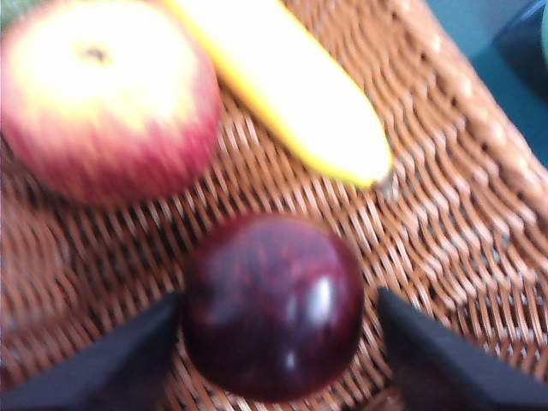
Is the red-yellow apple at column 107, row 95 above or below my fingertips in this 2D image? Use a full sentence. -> The red-yellow apple at column 107, row 95 appears above the fingertips in the 2D image.
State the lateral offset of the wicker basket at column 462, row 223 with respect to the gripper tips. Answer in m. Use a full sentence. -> The left/right gap between the gripper fingers and the wicker basket at column 462, row 223 measures 0.069 meters to the right.
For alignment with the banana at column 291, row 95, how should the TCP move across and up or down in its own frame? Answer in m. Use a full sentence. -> Move the gripper 0.003 meters to the right and 0.059 meters up.
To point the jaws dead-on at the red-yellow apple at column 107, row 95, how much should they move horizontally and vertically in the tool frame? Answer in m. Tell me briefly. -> You'd move 0.049 meters to the left and 0.062 meters up.
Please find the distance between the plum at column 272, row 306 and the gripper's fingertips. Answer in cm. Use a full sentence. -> The plum at column 272, row 306 is located 2.4 centimeters from the end effector's fingertips.
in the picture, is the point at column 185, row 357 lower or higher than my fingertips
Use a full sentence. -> In the picture, the point at column 185, row 357 appears lower than the fingertips.
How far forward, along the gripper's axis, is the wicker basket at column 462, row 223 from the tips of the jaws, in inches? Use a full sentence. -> The wicker basket at column 462, row 223 lies ahead of the gripper tips, along the gripper axis, by 1.3 inches.
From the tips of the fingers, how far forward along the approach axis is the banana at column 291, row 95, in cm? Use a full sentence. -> For the fingertips to be even with the banana at column 291, row 95, the arm must advance 4.9 centimeters.
